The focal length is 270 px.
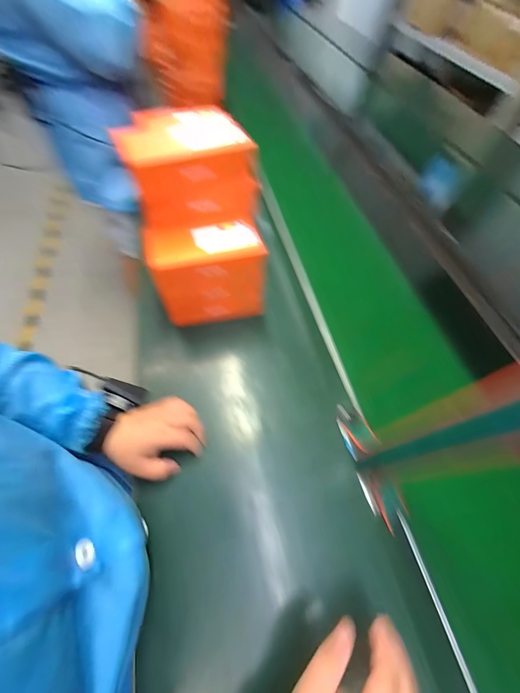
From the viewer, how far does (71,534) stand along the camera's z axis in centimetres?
26.0

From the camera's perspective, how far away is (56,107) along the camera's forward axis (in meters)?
0.639

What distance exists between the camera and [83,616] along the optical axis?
23.6 centimetres

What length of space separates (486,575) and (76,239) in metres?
2.029

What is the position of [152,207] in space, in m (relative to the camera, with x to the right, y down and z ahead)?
(-0.169, -0.219, 0.422)

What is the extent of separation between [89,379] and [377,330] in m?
0.713

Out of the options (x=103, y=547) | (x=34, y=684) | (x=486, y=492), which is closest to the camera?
(x=34, y=684)

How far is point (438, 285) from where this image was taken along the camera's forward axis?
710 millimetres

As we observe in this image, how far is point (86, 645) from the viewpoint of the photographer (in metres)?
0.229

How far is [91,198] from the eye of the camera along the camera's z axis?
2.611 ft

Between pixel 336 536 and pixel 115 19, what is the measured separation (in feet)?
3.422

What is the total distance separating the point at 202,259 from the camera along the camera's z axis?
0.440 m

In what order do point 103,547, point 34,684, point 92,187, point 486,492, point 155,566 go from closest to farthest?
point 34,684
point 103,547
point 155,566
point 486,492
point 92,187

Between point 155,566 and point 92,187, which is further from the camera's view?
point 92,187

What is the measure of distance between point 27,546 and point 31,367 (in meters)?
0.250

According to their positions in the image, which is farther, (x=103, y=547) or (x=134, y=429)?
(x=134, y=429)

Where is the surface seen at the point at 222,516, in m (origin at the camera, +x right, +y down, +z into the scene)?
(-0.058, 0.262, 0.412)

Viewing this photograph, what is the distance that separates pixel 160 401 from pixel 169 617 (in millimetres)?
280

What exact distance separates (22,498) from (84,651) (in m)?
0.139

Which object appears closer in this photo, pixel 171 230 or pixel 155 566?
pixel 155 566

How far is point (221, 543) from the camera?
0.393m

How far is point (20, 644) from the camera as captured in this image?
0.564 feet

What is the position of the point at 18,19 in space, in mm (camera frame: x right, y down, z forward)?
(-479, -650, 531)
